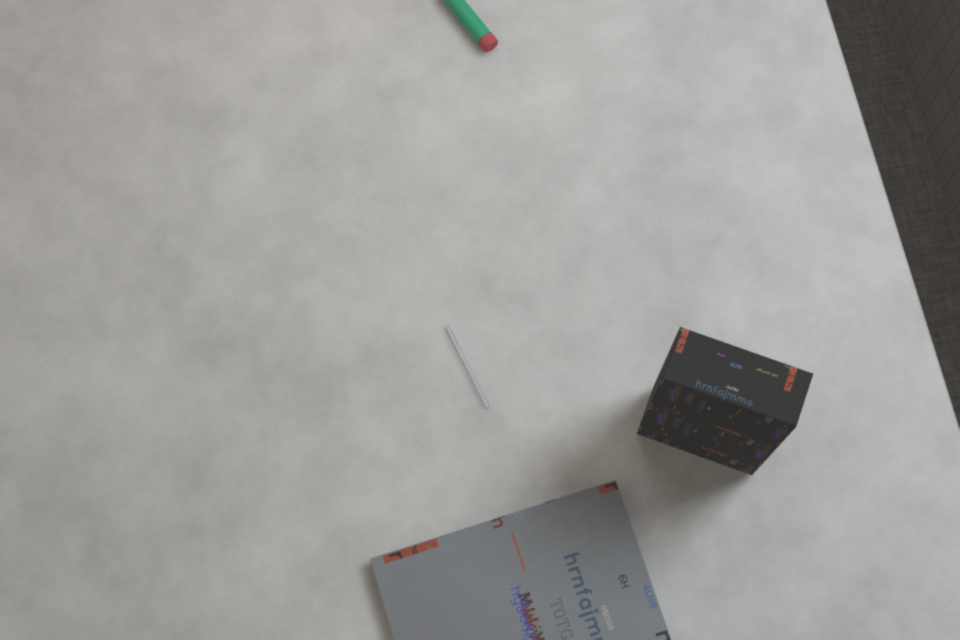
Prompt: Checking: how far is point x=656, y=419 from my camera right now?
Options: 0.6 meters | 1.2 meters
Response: 1.2 meters

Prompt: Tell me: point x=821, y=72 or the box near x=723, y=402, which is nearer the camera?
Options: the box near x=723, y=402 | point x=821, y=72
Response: the box near x=723, y=402

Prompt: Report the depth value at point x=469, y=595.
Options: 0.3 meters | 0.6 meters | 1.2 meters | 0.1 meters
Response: 1.2 meters

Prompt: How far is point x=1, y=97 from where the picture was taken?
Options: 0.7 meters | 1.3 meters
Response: 1.3 meters

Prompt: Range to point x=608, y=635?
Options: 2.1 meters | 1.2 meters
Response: 1.2 meters

